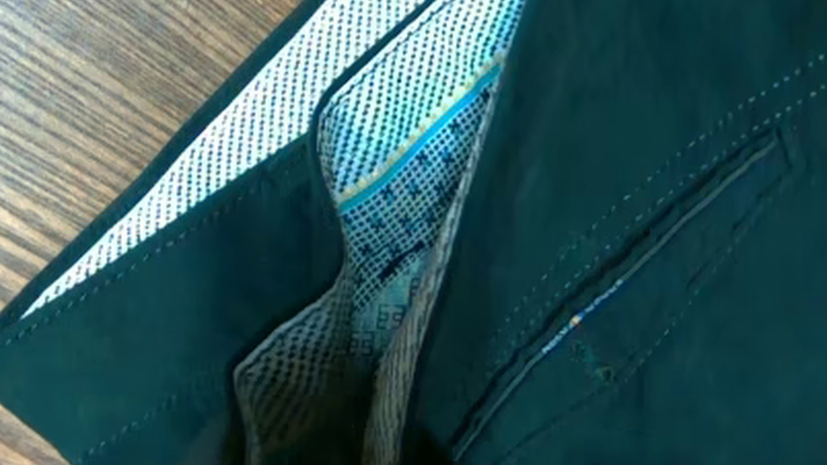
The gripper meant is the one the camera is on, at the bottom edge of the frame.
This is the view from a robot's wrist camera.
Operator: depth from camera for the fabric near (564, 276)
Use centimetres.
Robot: 16.5
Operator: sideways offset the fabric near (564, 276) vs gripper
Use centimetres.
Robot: right 6.1
